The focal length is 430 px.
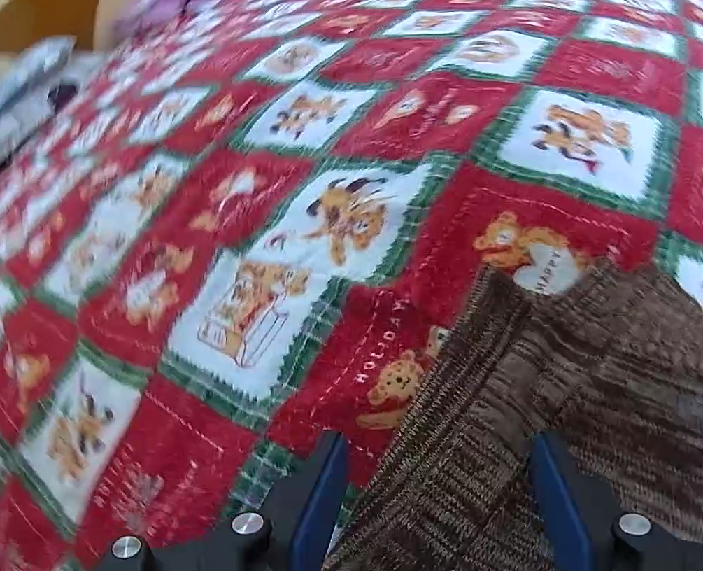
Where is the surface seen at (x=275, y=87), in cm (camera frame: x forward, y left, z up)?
(34.1, 7.2, 17.0)

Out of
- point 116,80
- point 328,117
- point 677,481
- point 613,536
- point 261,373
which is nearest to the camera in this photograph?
point 613,536

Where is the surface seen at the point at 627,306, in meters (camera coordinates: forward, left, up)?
(0.123, -0.092, -0.005)

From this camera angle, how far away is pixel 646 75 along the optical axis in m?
0.214

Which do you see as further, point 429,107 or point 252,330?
point 429,107

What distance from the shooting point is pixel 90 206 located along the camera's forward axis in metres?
0.313

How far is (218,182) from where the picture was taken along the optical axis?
0.265 m

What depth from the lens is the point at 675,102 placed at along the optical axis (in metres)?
0.191

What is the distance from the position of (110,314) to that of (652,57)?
40.0 centimetres

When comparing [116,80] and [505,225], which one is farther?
[116,80]

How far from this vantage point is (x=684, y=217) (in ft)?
0.480

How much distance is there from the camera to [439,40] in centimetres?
32.6

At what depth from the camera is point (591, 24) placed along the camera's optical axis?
286mm

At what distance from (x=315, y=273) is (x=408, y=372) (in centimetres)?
6.5

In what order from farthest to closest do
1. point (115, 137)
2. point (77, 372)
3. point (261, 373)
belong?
point (115, 137) > point (77, 372) > point (261, 373)

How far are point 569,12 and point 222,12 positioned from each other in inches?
25.38

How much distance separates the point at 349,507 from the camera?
0.117 metres

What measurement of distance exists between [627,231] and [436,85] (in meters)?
0.166

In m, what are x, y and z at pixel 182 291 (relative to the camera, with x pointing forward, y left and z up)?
(0.211, 0.088, -0.001)

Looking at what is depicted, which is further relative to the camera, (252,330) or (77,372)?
(77,372)

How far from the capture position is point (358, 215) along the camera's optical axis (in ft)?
0.657

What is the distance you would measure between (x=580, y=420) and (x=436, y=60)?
286 mm

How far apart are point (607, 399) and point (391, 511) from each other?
0.228ft
